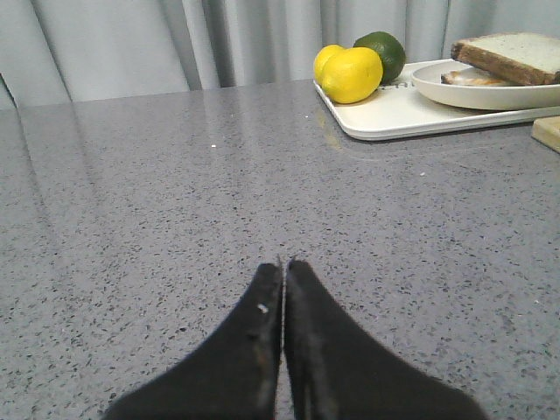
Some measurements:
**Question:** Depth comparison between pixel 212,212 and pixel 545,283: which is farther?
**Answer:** Pixel 212,212

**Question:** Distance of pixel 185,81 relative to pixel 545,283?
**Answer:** 0.596 m

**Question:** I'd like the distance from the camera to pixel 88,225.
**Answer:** 0.319 m

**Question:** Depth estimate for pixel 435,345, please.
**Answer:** 0.186 m

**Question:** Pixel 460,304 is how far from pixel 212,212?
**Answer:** 0.179 m

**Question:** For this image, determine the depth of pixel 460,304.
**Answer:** 0.206 m

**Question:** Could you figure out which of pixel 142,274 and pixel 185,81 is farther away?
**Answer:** Pixel 185,81

